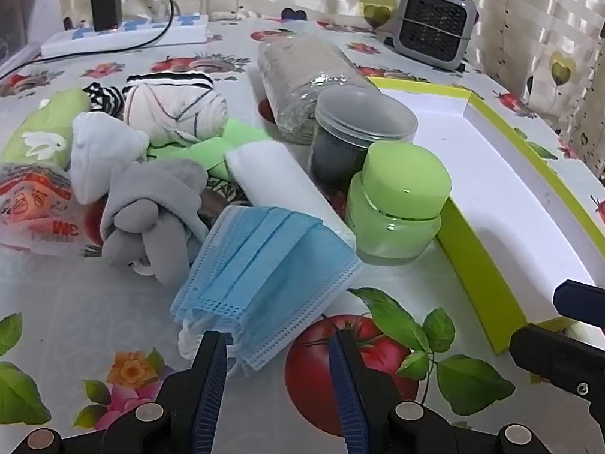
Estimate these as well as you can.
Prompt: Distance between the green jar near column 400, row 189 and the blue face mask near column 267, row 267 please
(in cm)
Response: roughly 7.9 centimeters

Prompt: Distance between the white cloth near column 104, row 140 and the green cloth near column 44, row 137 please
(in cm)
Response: roughly 7.5 centimeters

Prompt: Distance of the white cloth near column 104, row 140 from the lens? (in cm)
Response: roughly 21.0 centimeters

